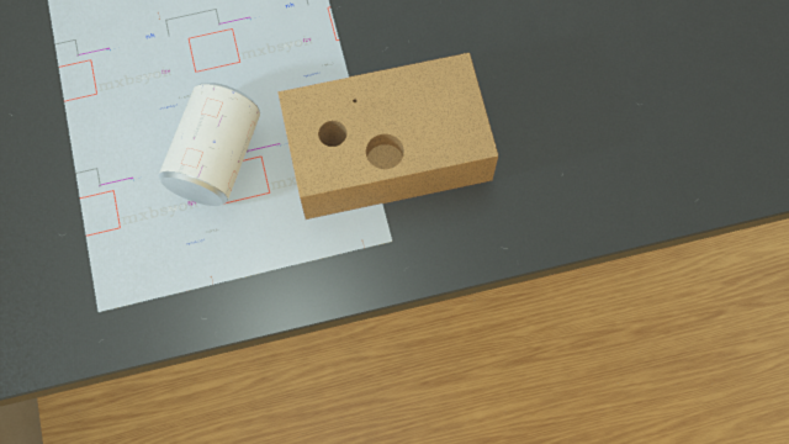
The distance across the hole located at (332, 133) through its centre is 29mm.
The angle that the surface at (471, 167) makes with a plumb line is 1 degree.
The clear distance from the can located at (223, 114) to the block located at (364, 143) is 23mm.
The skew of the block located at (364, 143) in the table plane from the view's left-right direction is 13 degrees.
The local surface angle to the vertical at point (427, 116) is 90 degrees.
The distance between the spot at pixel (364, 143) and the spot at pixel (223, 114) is 146mm.
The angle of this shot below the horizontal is 71 degrees.
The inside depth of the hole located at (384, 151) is 28mm.
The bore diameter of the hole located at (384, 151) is 39mm.
